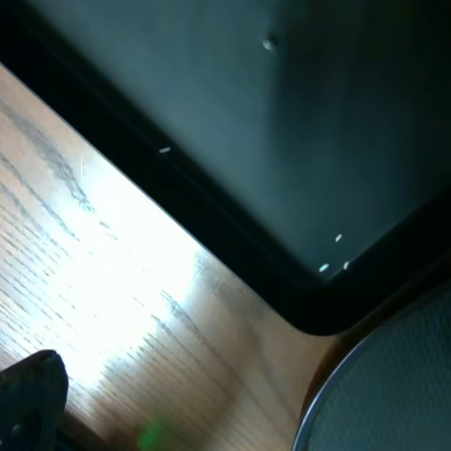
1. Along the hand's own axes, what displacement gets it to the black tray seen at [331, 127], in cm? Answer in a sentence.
The hand-frame displacement from the fingertips to the black tray seen at [331, 127] is 4.0 cm to the right, 2.2 cm up and 16.0 cm forward.
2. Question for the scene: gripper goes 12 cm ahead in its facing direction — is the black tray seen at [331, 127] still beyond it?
yes
